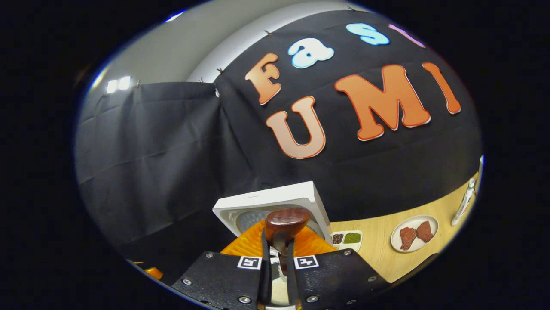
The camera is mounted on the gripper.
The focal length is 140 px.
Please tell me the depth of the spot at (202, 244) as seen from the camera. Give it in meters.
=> Around 0.598 meters
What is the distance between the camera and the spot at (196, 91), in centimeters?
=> Around 92.0 centimeters
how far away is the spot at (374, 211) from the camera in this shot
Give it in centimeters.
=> Around 54.7 centimeters
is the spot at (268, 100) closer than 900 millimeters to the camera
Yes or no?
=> Yes
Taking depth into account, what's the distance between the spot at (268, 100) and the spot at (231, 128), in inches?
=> Around 17.4 inches
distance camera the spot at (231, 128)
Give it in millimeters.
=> Around 1022 millimeters
